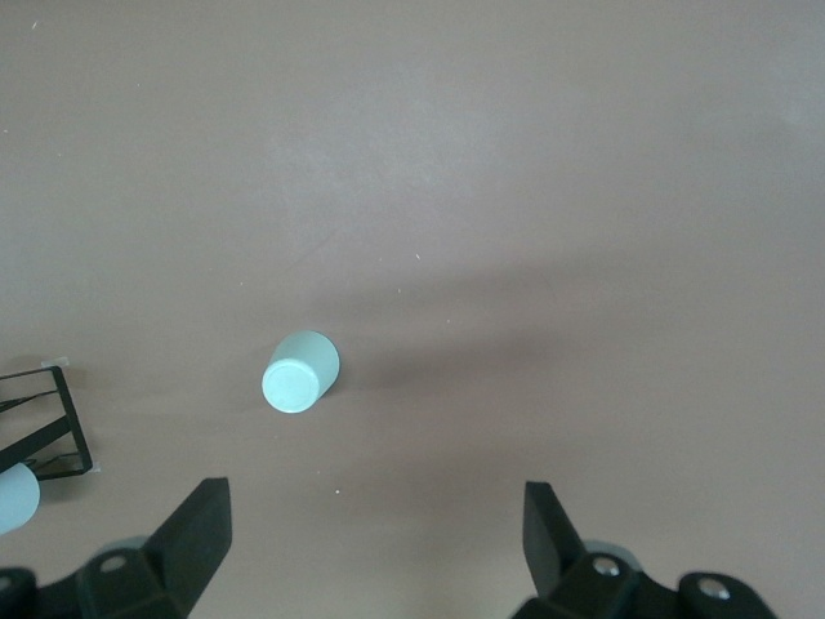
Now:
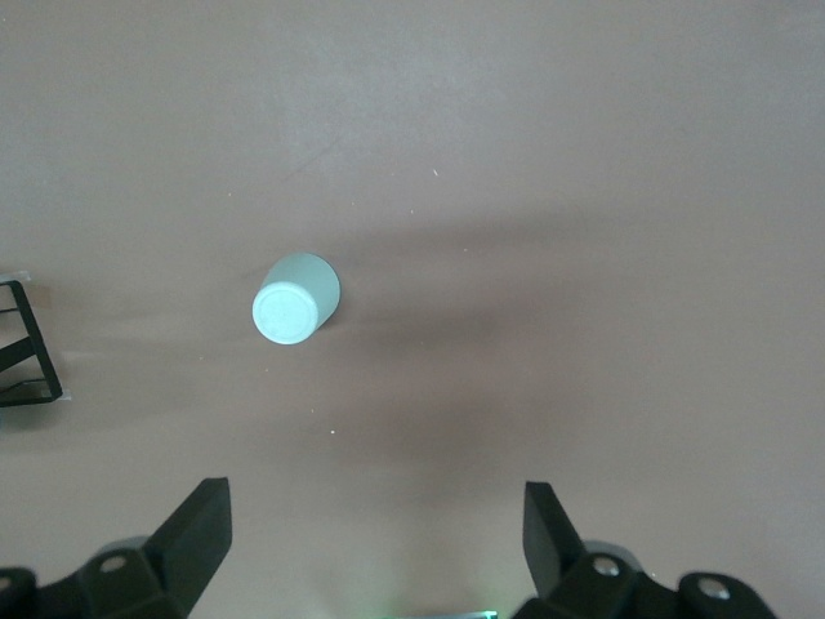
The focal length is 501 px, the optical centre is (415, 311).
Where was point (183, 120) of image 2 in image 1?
[202, 224]
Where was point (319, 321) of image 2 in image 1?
[320, 391]
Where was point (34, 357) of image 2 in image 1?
[69, 434]
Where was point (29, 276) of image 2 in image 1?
[67, 361]
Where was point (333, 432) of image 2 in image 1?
[337, 492]
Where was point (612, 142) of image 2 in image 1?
[570, 222]
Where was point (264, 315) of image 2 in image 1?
[272, 388]
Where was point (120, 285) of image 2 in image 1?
[146, 366]
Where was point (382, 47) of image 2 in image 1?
[367, 156]
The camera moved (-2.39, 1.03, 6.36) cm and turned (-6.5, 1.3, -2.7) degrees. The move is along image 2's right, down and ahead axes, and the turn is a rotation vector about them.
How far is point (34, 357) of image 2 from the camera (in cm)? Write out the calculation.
Match in image 1: (69, 434)
Lens distortion: small
With the camera's turn undone = (69, 434) rotated by (6.5, -1.3, 2.7) degrees = (55, 360)
Parallax in x = 55 − 34 = 21 px
Pixels from centre = 55 − 415 = -360 px
Depth = (focal length × move right − pixels from centre × move ahead) / parallax = (501 × (-2.39) − (-360) × 6.36) / 21 = (-1197.39 − (-2289.6)) / 21 = 1092.21 / 21 = 52.0 cm
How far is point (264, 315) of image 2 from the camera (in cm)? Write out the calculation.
Match in image 1: (272, 388)
Lens distortion: small
With the camera's turn undone = (272, 388) rotated by (6.5, -1.3, 2.7) degrees = (259, 324)
Parallax in y = 324 − 315 = 9 px, too small to triangulate
Depth by eye ≈ 42.2 cm
